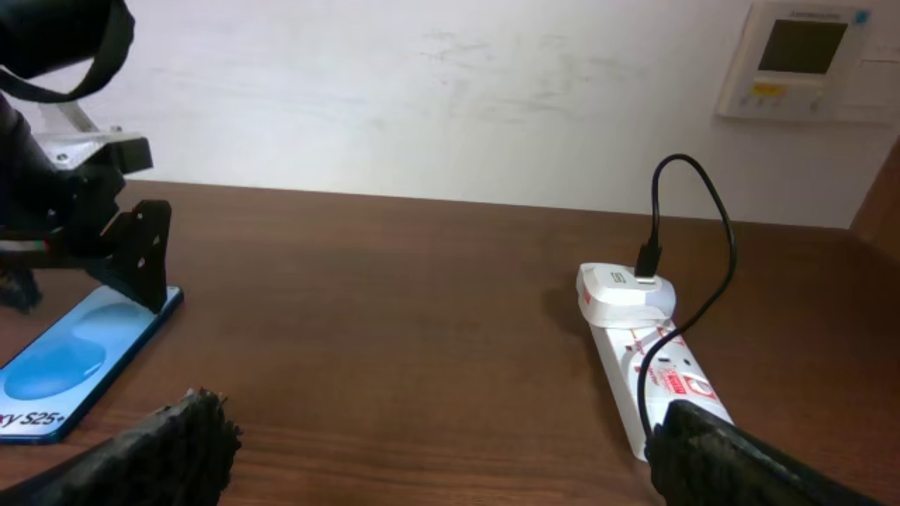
Going 15 centimetres along the direction the fingers point: short of the white adapter near [626, 304] still? -> Yes.
What lateral correction lines the TCP up with the white adapter near [626, 304]? (Unit: cm) -> 13.6 centimetres to the right, approximately.
Tell me whether the jaws would still fall short of the phone once pushed 9 centimetres along their axis. -> Yes.
Tell me whether the phone is left or right of the end effector. -> Left.
